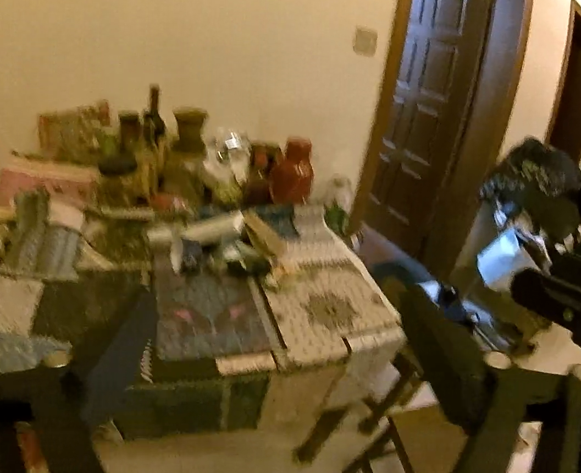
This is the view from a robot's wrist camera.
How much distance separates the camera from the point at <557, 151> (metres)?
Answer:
1.426 m
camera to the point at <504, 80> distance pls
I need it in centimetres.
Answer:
136.0 cm
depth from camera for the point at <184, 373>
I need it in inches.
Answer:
17.4 in
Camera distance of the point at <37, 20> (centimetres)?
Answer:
62.5 cm
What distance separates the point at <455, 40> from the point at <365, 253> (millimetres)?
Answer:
1448 mm
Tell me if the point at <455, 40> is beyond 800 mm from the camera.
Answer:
Yes
